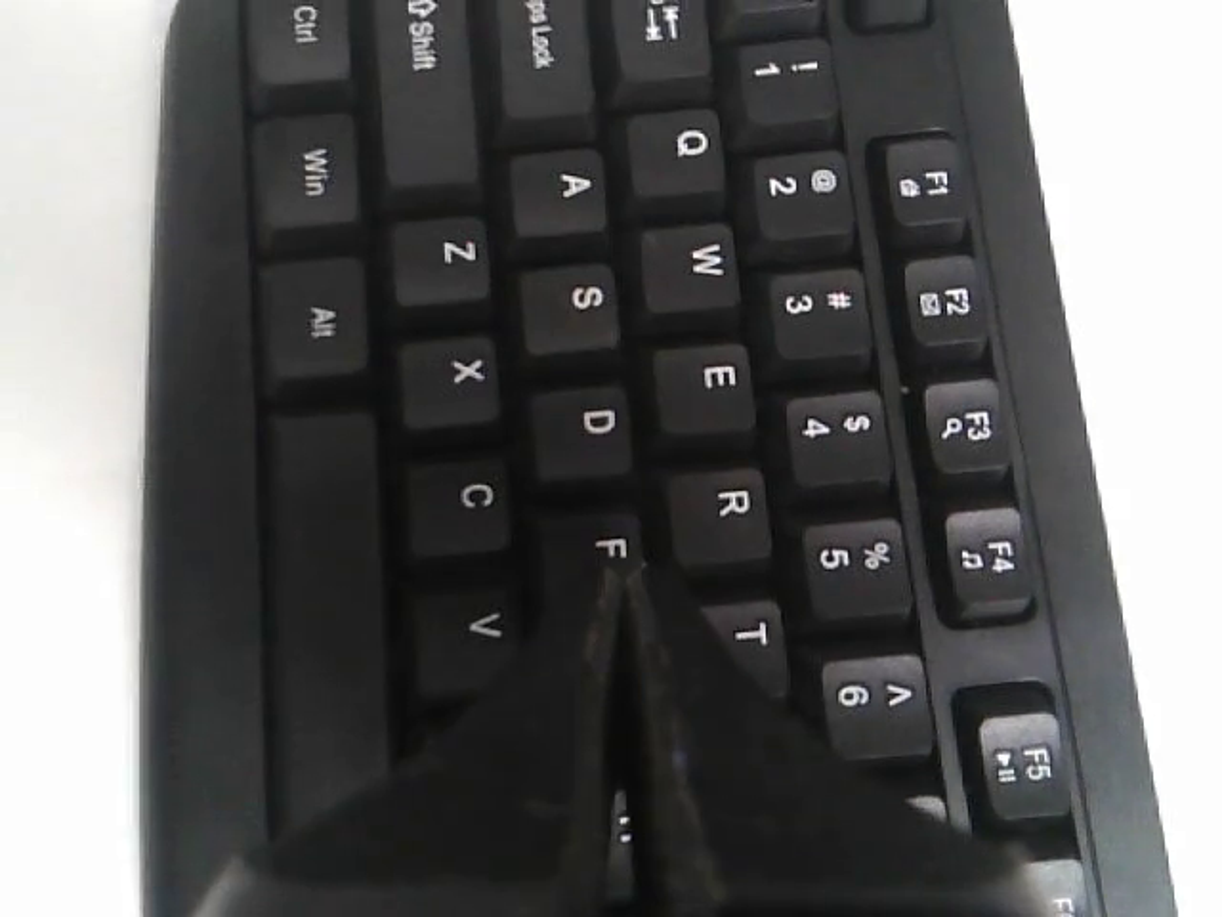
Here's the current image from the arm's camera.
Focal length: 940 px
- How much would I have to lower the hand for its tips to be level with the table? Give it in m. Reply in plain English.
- I'd estimate 0.03 m.
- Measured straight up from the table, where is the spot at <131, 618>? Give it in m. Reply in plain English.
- It's 0.00 m up.
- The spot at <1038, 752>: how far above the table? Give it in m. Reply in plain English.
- It's 0.02 m up.
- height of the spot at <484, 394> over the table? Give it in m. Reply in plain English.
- Its height is 0.02 m.
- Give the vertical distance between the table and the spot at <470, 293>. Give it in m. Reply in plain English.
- It's 0.02 m up.
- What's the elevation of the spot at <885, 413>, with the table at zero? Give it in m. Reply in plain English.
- It's 0.02 m up.
